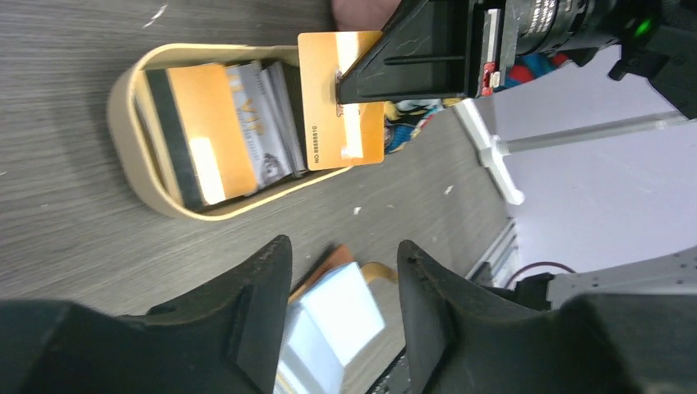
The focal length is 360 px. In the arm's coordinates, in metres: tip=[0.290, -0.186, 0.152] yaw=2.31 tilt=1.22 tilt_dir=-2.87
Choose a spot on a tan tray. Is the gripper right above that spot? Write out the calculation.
Tan tray: pixel (175, 55)
Spot straight below the gripper: (186, 242)
Gap right in the picture ≈ -0.030 m
Gap up in the picture ≈ 0.106 m
Picture right, in the arm's axes = (cos(yaw), sin(yaw)) = (cos(2.31), sin(2.31)) = (-0.674, 0.739)
Picture up, in the arm's axes = (-sin(yaw), cos(yaw)) = (-0.739, -0.674)
Move = gap right · picture right + gap up · picture up = -0.030 · (-0.674, 0.739) + 0.106 · (-0.739, -0.674) = (-0.058, -0.094) m
New position = tip + move = (0.290, -0.186) + (-0.058, -0.094) = (0.232, -0.280) m
Length of the move = √((-0.058)² + (-0.094)²) = 0.110 m
Lined up (within 0.02 m)? 0.110 ≥ 0.02, so no
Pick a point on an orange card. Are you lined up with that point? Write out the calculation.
Orange card: pixel (344, 127)
Spot straight below the gripper: (186, 242)
Gap right in the picture ≈ 0.059 m
Gap up in the picture ≈ 0.075 m
Picture right, in the arm's axes = (cos(yaw), sin(yaw)) = (cos(2.31), sin(2.31)) = (-0.674, 0.739)
Picture up, in the arm's axes = (-sin(yaw), cos(yaw)) = (-0.739, -0.674)
Move = gap right · picture right + gap up · picture up = 0.059 · (-0.674, 0.739) + 0.075 · (-0.739, -0.674) = (-0.095, -0.007) m
New position = tip + move = (0.290, -0.186) + (-0.095, -0.007) = (0.195, -0.193) m
Length of the move = √((-0.095)² + (-0.007)²) = 0.095 m
Lined up (within 0.02 m)? 0.095 ≥ 0.02, so no
